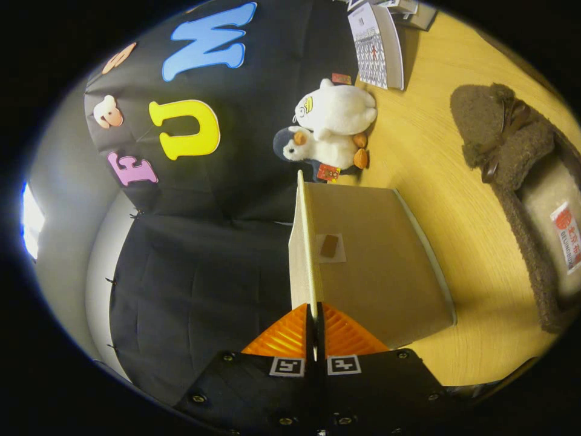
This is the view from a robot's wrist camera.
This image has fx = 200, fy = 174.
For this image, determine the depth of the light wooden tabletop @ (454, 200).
18.4 cm.
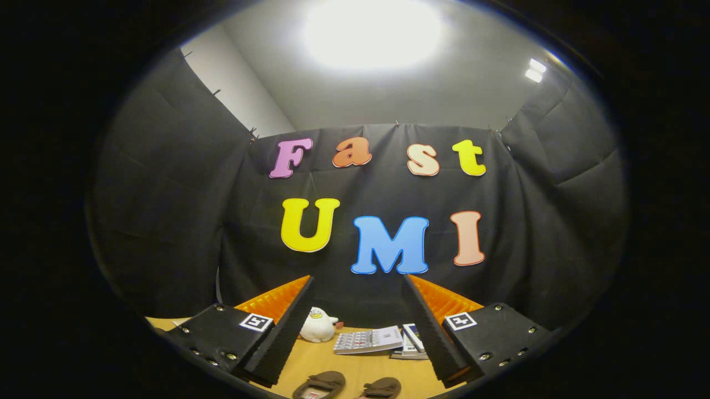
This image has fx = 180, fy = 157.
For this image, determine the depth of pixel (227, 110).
88.4 cm.
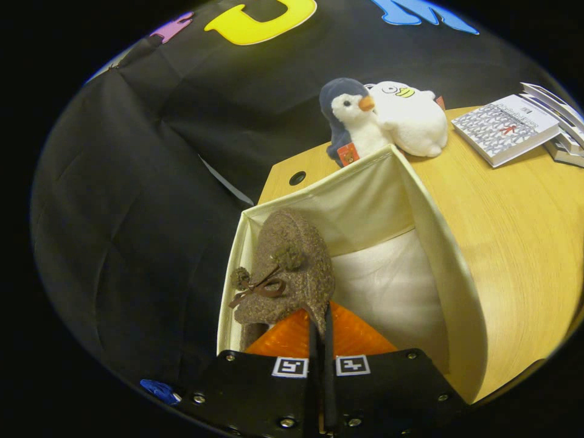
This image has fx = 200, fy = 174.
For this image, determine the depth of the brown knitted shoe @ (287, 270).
13.6 cm.
